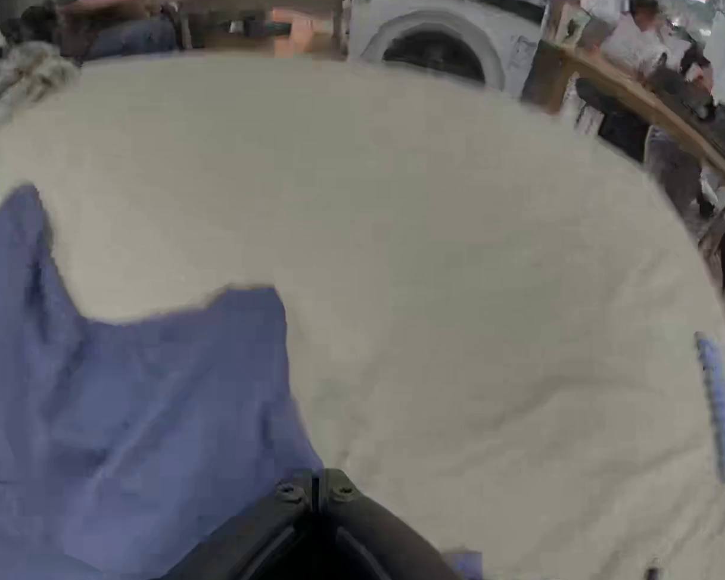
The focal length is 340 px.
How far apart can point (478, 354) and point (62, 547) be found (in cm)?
30.4

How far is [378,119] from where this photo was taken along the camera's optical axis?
1.477 ft

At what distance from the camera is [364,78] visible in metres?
0.59

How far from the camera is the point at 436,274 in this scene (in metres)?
0.28

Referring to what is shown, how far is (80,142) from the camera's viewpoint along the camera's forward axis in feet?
1.16

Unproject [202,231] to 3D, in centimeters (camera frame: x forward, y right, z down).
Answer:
(26.5, -13.5, -5.3)

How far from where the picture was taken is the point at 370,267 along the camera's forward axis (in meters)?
0.27

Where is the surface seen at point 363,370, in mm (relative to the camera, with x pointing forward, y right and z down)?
(213, 1, 52)

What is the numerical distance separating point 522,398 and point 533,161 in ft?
1.30

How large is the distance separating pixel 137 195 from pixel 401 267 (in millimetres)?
268

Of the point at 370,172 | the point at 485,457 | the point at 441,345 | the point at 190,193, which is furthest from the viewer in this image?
the point at 370,172

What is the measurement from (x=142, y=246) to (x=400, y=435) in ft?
0.83

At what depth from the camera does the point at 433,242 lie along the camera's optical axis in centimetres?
29.8

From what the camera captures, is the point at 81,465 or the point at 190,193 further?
the point at 190,193

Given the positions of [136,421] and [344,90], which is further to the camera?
[344,90]

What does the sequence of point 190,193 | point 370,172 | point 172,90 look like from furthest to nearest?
point 172,90 → point 370,172 → point 190,193

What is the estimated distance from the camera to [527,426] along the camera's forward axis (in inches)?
8.17

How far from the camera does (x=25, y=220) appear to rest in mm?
225

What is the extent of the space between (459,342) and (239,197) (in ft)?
0.76

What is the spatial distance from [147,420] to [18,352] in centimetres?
13.5

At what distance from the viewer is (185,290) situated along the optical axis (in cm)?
22.6

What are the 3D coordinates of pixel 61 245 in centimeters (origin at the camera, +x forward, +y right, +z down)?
(23.3, -28.2, -5.2)

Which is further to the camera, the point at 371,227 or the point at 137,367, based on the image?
the point at 371,227
